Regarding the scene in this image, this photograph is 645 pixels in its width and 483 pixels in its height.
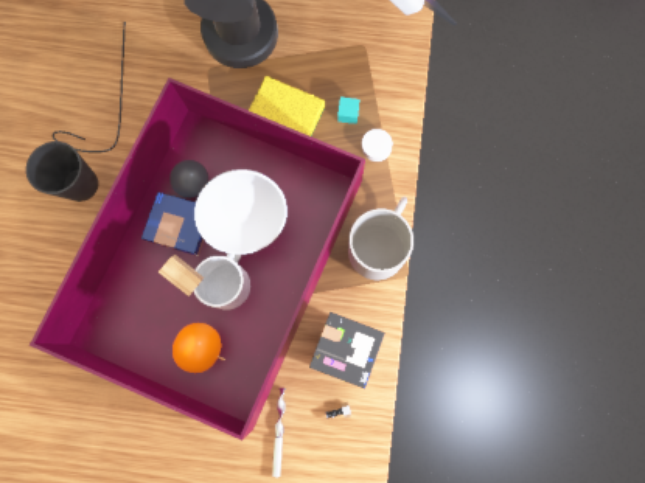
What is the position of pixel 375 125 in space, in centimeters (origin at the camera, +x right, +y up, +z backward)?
(8.3, 18.4, -104.0)

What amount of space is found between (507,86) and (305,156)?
3.689ft

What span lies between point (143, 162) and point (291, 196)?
0.222 meters

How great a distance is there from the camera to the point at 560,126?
1.899 m

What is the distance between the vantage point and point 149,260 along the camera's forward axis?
3.318 ft

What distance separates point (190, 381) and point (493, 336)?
106.0 centimetres

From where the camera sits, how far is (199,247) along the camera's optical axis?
1001 mm

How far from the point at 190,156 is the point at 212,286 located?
0.207 metres

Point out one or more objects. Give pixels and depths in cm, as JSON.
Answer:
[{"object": "block", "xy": [181, 275], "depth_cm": 88.3}, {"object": "cup", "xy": [61, 171], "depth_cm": 101.4}, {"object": "box", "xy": [173, 224], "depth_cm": 98.9}, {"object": "ball", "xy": [188, 177], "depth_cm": 97.2}]

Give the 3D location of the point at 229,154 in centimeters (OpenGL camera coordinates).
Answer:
(-14.5, 13.6, -103.4)

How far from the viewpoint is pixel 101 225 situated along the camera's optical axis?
3.027 feet

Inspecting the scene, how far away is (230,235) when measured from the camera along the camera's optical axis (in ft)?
3.095

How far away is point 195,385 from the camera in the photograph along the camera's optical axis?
0.982m

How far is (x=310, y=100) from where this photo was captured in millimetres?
1017

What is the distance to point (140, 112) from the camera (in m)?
1.051
